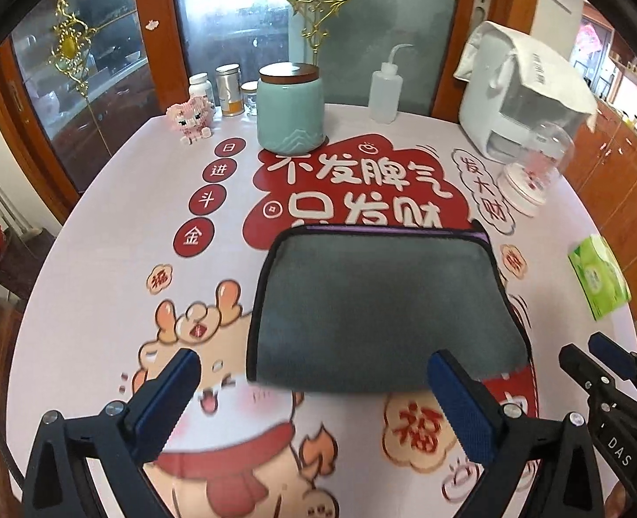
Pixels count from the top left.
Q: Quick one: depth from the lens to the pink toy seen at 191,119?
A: 0.410 meters.
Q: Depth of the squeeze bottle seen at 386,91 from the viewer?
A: 0.451 meters.
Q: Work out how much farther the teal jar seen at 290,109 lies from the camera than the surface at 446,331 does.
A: 0.101 meters.
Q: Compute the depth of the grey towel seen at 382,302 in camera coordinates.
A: 0.265 meters.
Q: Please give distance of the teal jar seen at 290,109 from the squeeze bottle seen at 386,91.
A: 0.235 meters.
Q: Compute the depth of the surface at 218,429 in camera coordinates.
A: 0.195 meters.
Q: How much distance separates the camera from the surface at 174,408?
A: 0.079 meters.
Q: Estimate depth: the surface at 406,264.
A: 0.293 meters.
